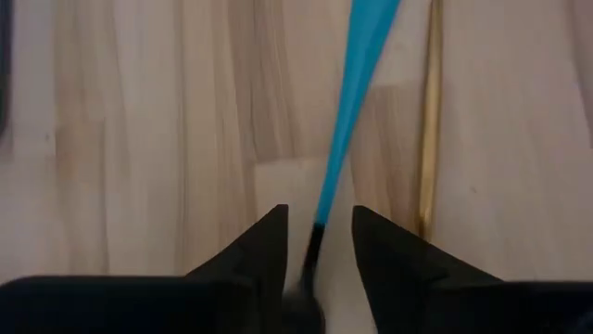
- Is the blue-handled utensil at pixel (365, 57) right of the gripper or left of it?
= right
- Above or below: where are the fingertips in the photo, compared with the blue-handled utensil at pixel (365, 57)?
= below
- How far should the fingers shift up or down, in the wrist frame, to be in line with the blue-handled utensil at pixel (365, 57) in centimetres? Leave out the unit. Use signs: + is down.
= -6
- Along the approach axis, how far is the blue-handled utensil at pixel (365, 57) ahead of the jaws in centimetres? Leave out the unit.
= 4
